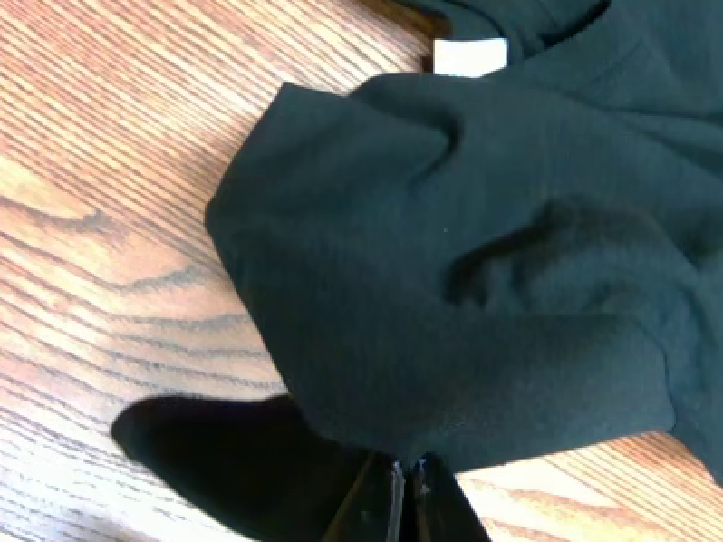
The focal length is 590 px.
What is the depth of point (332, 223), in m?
0.193
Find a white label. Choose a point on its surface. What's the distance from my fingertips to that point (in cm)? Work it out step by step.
Where the fingertips would meet: pixel (405, 480), depth ~ 9.5 cm
White label: pixel (468, 57), depth ~ 22.6 cm
Ahead = object depth - fingertip depth = 22.6 - 9.5 = 13.1 cm
Right of the fingertips ~ 2.3 cm
Down from the fingertips ~ -11.6 cm
Total distance = sqrt(ahead**2 + right**2 + down**2) = sqrt(13.1**2 + 2.3**2 + (-11.6)**2) = 17.6 cm
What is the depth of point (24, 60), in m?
0.209
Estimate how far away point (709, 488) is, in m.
0.276
